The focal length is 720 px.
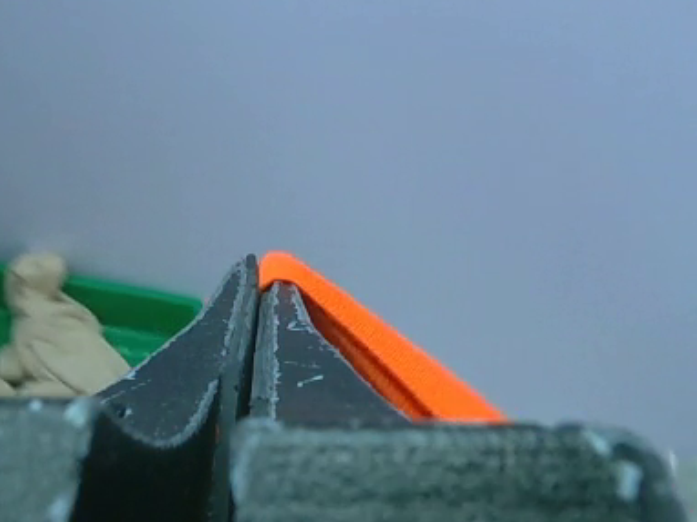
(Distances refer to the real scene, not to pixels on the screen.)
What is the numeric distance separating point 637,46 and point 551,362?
1.224 feet

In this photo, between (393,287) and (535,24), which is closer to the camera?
(535,24)

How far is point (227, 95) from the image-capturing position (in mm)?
630

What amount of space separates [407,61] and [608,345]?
400 millimetres

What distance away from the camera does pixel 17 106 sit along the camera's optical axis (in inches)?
25.56

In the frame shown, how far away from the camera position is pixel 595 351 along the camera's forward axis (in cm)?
80.8

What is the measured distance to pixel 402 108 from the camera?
630 mm

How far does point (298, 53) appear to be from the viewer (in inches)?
23.63

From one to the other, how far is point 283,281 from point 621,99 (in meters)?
0.56

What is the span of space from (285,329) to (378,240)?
62.3 cm

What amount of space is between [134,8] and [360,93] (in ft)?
0.68

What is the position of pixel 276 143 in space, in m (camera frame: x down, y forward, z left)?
(-0.110, 0.659, 0.068)

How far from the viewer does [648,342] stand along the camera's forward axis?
0.80 m

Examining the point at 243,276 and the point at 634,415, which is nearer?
the point at 243,276

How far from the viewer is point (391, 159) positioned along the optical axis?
0.67 meters

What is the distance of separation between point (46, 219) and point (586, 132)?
0.55 meters

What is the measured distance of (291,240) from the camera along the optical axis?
73.4 cm

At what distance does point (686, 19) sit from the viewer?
56.6 centimetres

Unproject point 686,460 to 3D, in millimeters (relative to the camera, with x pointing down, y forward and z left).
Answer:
(236, 902, -401)

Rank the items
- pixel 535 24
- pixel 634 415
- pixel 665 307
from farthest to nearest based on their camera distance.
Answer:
1. pixel 634 415
2. pixel 665 307
3. pixel 535 24

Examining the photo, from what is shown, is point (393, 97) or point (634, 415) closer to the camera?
point (393, 97)

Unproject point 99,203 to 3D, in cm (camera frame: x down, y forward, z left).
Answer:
(-5.9, 72.0, 25.8)

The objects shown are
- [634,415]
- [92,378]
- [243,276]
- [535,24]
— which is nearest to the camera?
[243,276]
